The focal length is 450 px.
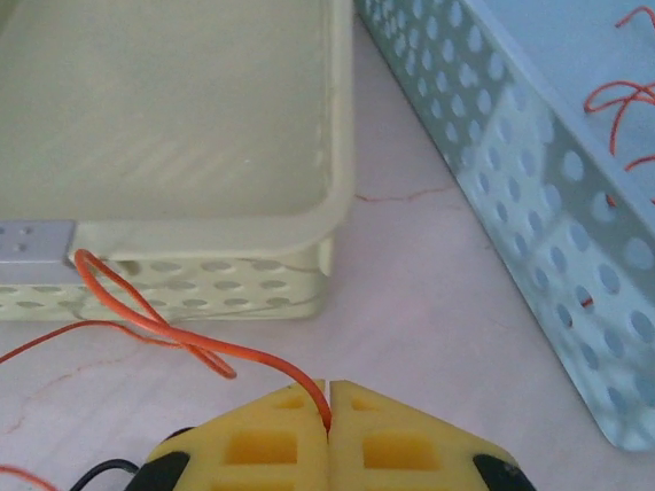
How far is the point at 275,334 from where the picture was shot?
0.175 m

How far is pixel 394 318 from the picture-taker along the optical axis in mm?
178

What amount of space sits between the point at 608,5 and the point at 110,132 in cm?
29.2

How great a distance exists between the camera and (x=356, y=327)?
17.6 cm

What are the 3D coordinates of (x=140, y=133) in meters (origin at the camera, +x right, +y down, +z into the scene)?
(-0.093, -0.056, 0.222)

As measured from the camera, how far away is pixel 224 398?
0.163 metres

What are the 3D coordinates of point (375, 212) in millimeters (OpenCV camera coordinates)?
(21, -15, 202)

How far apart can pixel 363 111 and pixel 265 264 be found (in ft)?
0.434

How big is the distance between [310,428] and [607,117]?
8.99 inches

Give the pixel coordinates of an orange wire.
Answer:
[178, 337]

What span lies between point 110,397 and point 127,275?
0.061 meters

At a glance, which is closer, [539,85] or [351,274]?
[539,85]

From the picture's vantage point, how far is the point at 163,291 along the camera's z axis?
0.473 ft

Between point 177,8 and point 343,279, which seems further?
point 177,8

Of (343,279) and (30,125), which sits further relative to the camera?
(30,125)

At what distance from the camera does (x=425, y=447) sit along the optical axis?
7.0 cm

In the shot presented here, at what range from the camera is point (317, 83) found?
0.238 metres

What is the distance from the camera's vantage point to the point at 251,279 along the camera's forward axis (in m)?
0.137
